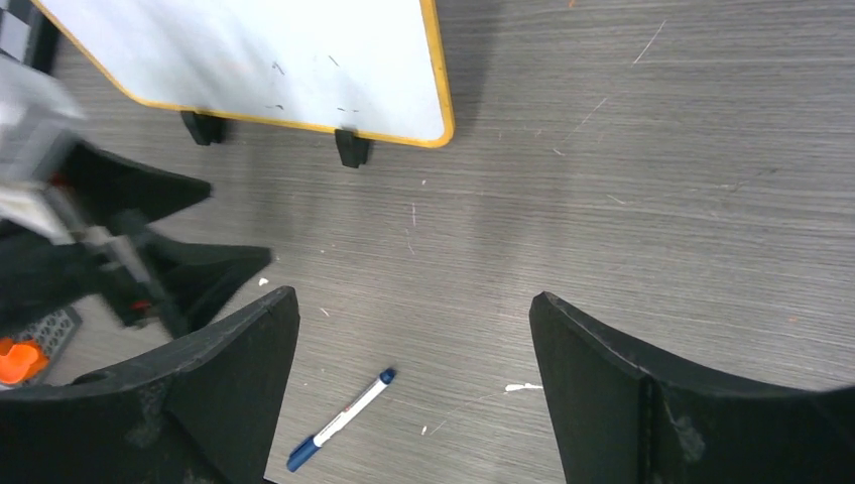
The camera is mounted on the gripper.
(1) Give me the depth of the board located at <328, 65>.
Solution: approximately 25.6 cm
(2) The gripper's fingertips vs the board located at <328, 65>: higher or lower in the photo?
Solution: lower
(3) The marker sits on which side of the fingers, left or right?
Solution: left
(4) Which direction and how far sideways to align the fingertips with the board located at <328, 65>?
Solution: 5.2 cm left
